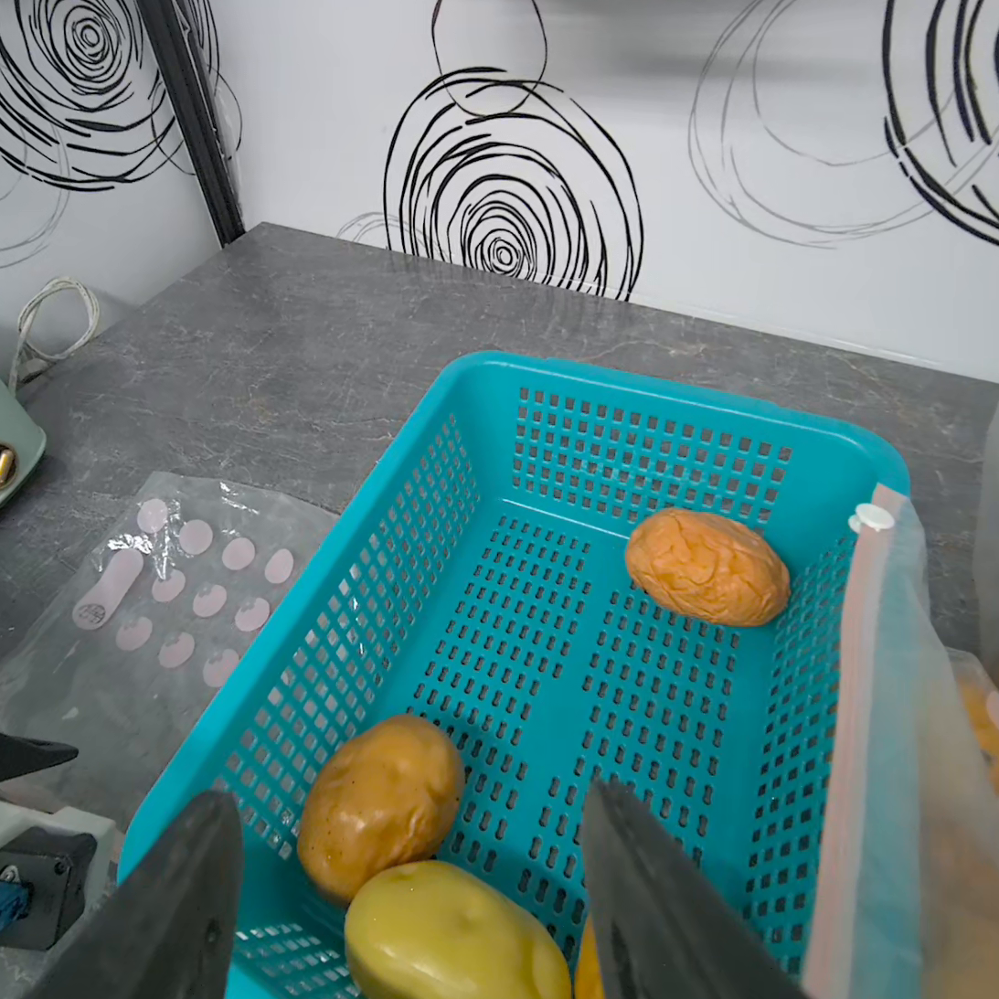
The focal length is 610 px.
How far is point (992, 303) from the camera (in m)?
0.46
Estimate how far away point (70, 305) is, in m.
0.71
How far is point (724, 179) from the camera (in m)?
0.52
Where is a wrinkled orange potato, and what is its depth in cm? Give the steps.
Position in the image: (708, 568)
Edge pixels: (695, 618), (723, 517)
Size in pixels = √((723 - 695)² + (618 - 517)²) = 105 px
Actual size ≈ 5.8 cm
Depth = focal length · actual size / size in pixels = 610 · 5.8 / 105 = 33.7 cm
